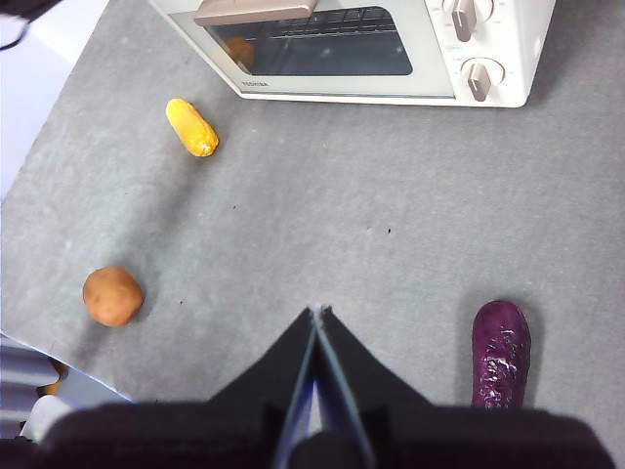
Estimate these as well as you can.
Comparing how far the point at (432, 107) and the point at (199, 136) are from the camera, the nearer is the point at (432, 107).
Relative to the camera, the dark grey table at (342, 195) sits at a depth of 0.506 meters.
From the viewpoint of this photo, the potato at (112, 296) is 0.540 meters away.
